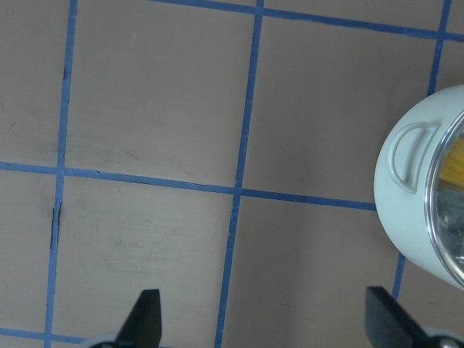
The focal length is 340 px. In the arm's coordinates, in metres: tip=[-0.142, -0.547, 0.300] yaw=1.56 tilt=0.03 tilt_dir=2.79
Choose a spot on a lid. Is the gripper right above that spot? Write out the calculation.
Lid: at (445, 177)
Going straight down, the gripper lands at: (241, 199)
Error right in the picture ≈ 0.238 m
Error up in the picture ≈ 0.033 m
Picture right, in the arm's axes = (cos(yaw), sin(yaw)) = (cos(1.56), sin(1.56)) = (0.011, 1.000)
Picture up, in the arm's axes = (-sin(yaw), cos(yaw)) = (-1.000, 0.011)
Move = error right · picture right + error up · picture up = 0.238 · (0.011, 1.000) + 0.033 · (-1.000, 0.011) = (-0.030, 0.238) m
Target = tip + move = (-0.142, -0.547) + (-0.030, 0.238) = (-0.172, -0.309) m
Distance to move = √((-0.030)² + 0.238²) = 0.240 m
Lined up (within 0.02 m)? 0.240 ≥ 0.02, so no
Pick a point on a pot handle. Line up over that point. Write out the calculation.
Pot handle: at (408, 185)
Going straight down, the gripper lands at: (241, 199)
Error right in the picture ≈ 0.174 m
Error up in the picture ≈ 0.029 m
Picture right, in the arm's axes = (cos(yaw), sin(yaw)) = (cos(1.56), sin(1.56)) = (0.011, 1.000)
Picture up, in the arm's axes = (-sin(yaw), cos(yaw)) = (-1.000, 0.011)
Move = error right · picture right + error up · picture up = 0.174 · (0.011, 1.000) + 0.029 · (-1.000, 0.011) = (-0.027, 0.174) m
Target = tip + move = (-0.142, -0.547) + (-0.027, 0.174) = (-0.169, -0.373) m
Distance to move = √((-0.027)² + 0.174²) = 0.176 m
Lined up already (within 0.02 m)? 0.176 ≥ 0.02, so no
